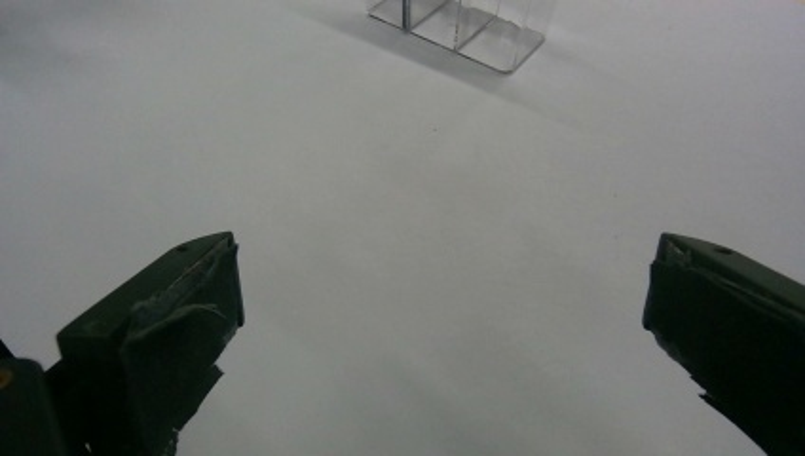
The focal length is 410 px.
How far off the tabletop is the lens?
Roughly 178 mm.
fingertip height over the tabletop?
Roughly 80 mm.
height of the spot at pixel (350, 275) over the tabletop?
Roughly 0 mm.
